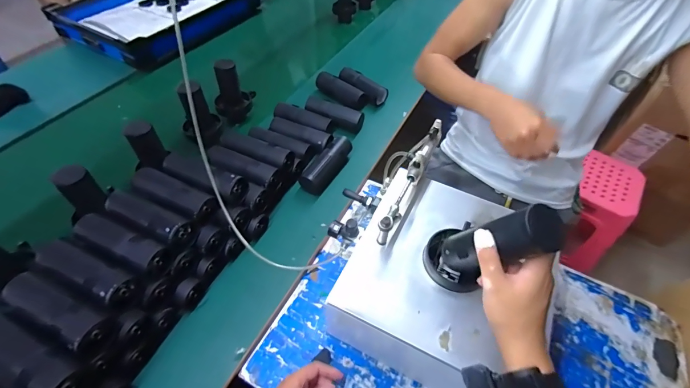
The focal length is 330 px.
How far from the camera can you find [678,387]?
576 mm

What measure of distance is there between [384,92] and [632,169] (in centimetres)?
101.7

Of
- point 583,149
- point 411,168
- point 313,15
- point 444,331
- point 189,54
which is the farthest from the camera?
point 313,15

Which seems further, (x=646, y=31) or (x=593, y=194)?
(x=593, y=194)

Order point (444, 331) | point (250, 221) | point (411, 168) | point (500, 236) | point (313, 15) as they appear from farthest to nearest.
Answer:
point (313, 15) → point (250, 221) → point (411, 168) → point (444, 331) → point (500, 236)

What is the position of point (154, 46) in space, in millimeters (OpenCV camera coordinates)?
(-652, -505, 1145)

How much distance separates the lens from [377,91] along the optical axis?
1007mm

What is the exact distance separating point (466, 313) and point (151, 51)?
1246 millimetres

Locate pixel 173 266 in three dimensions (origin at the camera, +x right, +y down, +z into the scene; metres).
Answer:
(-0.286, 0.121, 0.556)

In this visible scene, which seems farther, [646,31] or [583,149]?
[583,149]

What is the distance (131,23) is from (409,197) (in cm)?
136.3

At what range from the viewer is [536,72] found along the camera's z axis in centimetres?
66.8

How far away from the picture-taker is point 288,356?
583mm

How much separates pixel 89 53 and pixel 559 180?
1.466 m

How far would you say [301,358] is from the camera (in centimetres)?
58.4

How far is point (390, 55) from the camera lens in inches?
49.86

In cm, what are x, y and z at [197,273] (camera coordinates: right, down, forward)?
(-26.8, 14.5, 60.8)

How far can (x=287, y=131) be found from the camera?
2.831ft

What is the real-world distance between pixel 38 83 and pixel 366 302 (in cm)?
119.2

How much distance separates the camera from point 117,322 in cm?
48.5

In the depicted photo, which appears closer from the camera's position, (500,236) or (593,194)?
(500,236)

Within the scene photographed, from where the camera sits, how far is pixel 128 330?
1.643 ft

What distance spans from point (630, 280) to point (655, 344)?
1.029m
